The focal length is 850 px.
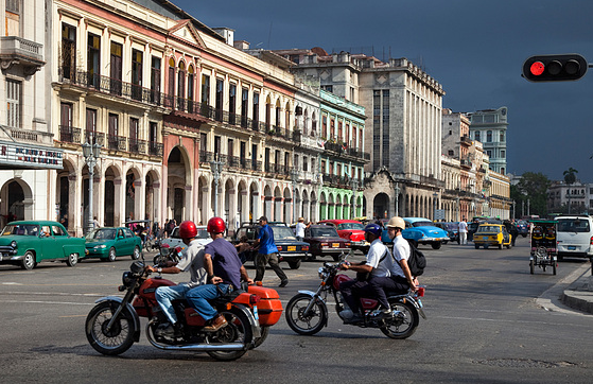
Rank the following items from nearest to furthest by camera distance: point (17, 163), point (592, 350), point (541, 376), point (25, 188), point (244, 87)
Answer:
1. point (541, 376)
2. point (592, 350)
3. point (17, 163)
4. point (25, 188)
5. point (244, 87)

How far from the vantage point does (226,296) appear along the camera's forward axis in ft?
33.4

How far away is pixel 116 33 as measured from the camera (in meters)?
51.2

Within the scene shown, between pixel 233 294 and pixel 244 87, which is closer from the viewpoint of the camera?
pixel 233 294

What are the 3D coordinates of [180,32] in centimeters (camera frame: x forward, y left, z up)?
(5848, 795, 1097)

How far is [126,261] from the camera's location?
36.3m

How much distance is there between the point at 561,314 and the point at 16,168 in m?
22.6

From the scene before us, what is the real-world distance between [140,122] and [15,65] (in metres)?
13.3

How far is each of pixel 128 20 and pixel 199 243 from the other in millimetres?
44473

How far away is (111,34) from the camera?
50.8 meters

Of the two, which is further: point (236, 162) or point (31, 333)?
point (236, 162)

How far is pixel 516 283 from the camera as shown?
25680 millimetres

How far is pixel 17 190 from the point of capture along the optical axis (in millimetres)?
44309

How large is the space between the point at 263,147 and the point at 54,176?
2958cm

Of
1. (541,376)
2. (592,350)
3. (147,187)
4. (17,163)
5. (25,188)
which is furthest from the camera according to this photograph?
(147,187)

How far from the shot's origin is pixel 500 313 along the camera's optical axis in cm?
1678

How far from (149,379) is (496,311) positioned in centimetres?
999

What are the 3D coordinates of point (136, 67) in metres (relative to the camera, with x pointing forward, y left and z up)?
(53.93, 10.15, 7.90)

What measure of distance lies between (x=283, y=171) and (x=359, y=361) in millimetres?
65475

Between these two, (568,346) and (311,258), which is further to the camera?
(311,258)

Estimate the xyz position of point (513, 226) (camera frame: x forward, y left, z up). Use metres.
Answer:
(65.39, -16.63, -2.64)

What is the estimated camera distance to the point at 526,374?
31.4ft

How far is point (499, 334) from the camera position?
521 inches
